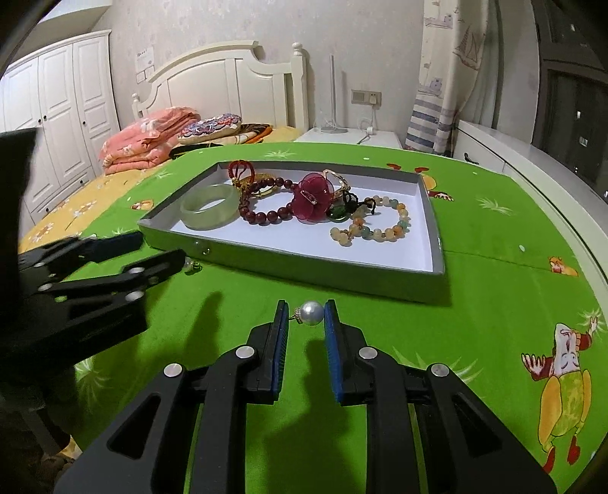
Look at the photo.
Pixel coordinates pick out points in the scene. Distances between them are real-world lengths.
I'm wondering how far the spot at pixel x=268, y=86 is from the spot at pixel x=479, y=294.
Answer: 148.4 centimeters
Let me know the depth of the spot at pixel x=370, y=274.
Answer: 14.8 centimeters
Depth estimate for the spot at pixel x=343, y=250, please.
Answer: 20.0 centimeters
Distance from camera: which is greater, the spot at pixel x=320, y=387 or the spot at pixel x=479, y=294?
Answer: the spot at pixel x=479, y=294
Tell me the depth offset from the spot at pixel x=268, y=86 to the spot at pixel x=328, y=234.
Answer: -93.5 centimeters
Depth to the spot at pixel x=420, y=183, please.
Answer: 24.3 centimeters
